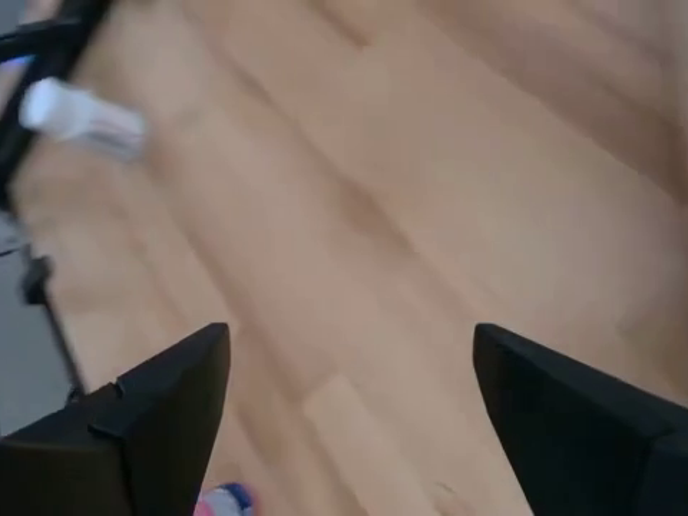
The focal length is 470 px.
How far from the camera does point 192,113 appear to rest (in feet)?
1.383

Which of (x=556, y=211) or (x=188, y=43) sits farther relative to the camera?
(x=188, y=43)

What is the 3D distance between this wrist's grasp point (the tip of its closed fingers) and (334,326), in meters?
0.213

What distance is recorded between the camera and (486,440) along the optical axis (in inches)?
10.38

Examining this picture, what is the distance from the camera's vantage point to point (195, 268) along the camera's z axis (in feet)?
1.291

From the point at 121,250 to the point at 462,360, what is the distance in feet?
1.130

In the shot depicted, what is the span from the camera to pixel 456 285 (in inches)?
11.18

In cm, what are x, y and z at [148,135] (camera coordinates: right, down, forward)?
(-19.4, -12.1, 45.1)

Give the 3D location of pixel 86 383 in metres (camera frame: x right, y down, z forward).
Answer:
(-0.259, 0.126, 0.451)

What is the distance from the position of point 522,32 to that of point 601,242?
134mm

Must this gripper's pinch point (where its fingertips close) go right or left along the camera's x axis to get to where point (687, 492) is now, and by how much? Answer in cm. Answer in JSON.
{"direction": "right", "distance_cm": 3.7}

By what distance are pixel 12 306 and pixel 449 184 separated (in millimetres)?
610

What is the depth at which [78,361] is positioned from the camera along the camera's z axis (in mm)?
462

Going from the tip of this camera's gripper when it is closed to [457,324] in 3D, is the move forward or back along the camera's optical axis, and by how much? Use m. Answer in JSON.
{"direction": "forward", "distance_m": 0.171}

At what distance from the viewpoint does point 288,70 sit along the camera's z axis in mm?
372

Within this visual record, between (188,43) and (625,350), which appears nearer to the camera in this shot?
(625,350)

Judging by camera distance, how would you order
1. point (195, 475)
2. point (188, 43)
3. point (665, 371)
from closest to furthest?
1. point (195, 475)
2. point (665, 371)
3. point (188, 43)

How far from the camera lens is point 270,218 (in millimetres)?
361

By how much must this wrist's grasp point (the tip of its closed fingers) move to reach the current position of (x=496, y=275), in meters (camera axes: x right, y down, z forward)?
(0.084, -0.009, 0.164)

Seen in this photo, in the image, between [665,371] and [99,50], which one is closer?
[665,371]

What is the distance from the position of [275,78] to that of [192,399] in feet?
1.129

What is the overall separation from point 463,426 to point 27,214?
0.558 meters

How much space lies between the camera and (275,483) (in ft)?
1.069

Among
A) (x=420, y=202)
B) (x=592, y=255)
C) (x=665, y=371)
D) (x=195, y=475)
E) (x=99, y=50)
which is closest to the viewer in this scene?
(x=195, y=475)

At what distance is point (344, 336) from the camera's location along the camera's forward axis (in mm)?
316

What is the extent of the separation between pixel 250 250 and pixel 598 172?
0.240m

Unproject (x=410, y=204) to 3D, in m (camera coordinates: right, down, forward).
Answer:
(0.042, -0.034, 0.305)
